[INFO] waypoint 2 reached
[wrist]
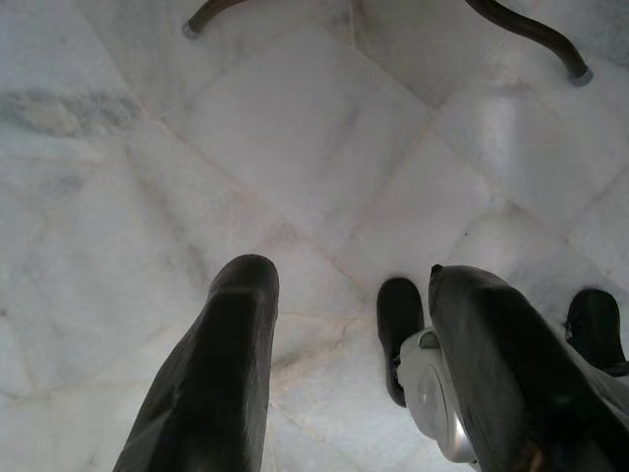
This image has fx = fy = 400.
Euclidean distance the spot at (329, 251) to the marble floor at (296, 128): 21.3 centimetres.
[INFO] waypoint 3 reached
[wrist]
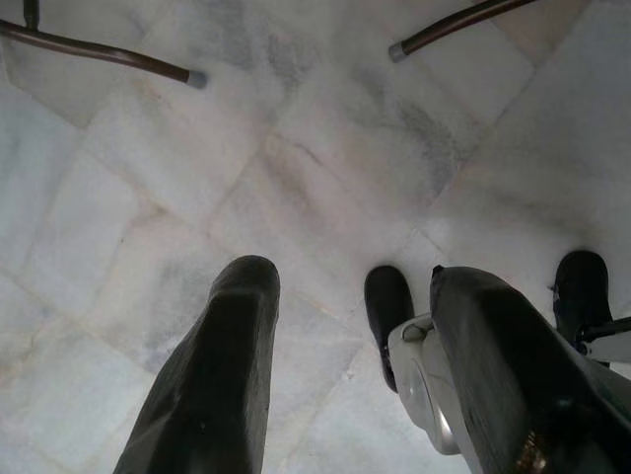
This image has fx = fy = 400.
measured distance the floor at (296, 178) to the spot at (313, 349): 28.1 centimetres.
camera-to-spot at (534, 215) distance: 63.3 centimetres.
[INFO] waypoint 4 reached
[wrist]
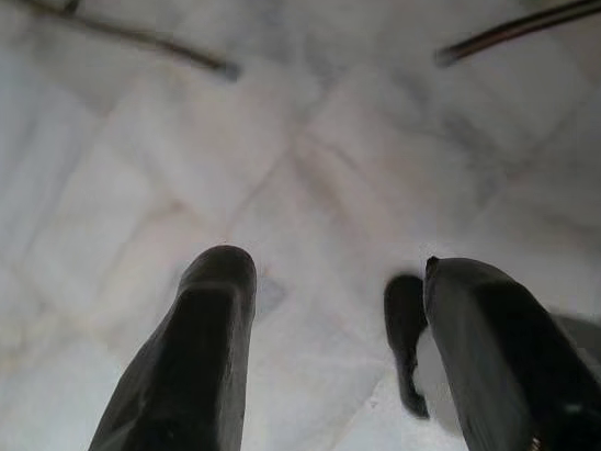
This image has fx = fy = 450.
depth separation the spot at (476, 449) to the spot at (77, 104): 74.4 centimetres.
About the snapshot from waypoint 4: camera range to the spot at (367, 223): 67.1 centimetres.
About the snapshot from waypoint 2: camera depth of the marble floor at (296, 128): 67.6 centimetres.
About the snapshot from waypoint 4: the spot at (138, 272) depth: 71.5 centimetres.
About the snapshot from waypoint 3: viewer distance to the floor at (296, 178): 66.8 centimetres.
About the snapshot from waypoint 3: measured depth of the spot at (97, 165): 70.5 centimetres.
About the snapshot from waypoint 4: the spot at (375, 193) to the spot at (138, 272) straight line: 39.1 centimetres.
